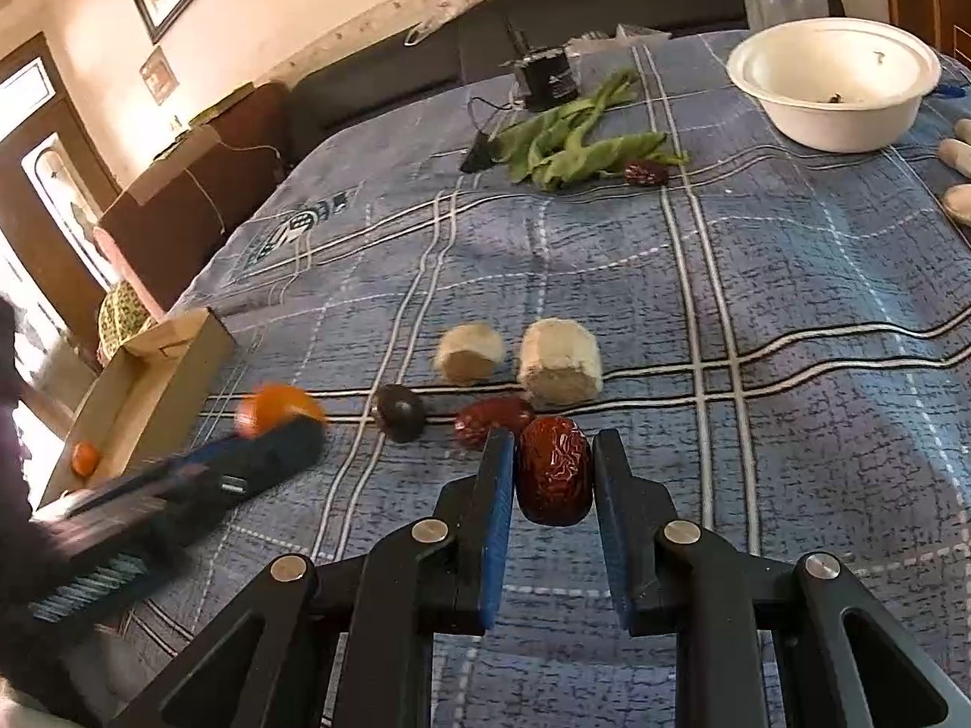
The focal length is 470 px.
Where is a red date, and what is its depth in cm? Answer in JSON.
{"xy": [553, 469], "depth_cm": 10.8}
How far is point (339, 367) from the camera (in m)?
0.244
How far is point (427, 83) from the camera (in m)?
1.252
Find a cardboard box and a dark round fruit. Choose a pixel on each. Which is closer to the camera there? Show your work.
Cardboard box: pixel (154, 382), depth: about 31.5 cm
Dark round fruit: pixel (398, 412), depth: about 18.8 cm
Depths: 18.8 < 31.5
Closer: dark round fruit
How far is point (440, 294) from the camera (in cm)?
25.7
